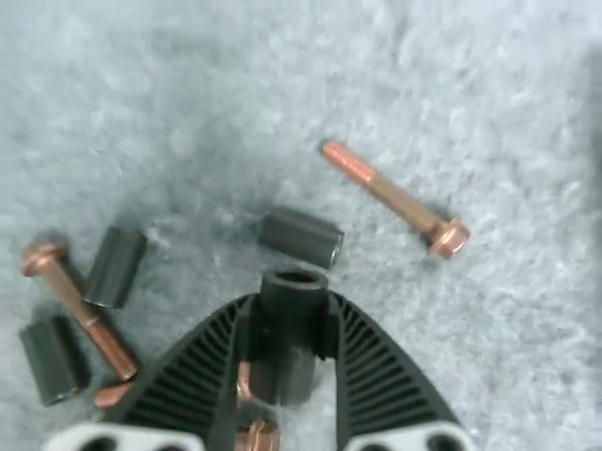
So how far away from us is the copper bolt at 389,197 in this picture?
18.2 centimetres
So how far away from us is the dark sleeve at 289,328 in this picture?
11.3 centimetres
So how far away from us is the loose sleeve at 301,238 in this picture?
17.5 centimetres
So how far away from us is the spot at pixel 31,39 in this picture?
22.4 centimetres
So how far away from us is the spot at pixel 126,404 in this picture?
7.7 centimetres
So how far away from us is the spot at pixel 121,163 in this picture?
20.5 centimetres
